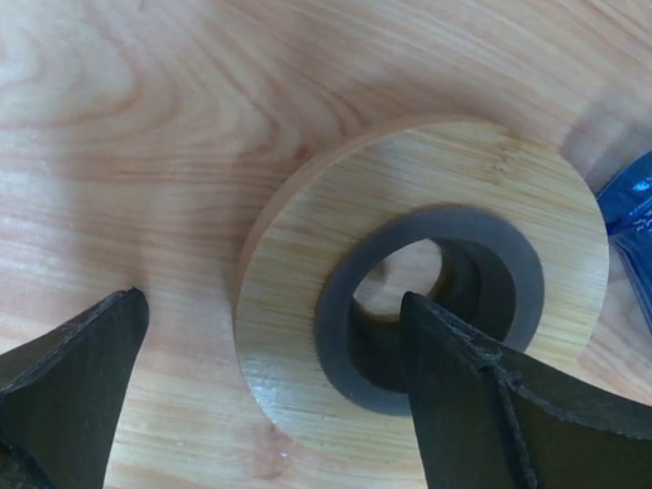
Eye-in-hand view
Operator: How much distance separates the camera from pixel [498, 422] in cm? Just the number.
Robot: 8.9
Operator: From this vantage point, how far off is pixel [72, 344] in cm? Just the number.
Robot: 9.7
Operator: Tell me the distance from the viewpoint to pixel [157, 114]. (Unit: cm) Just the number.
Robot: 13.0
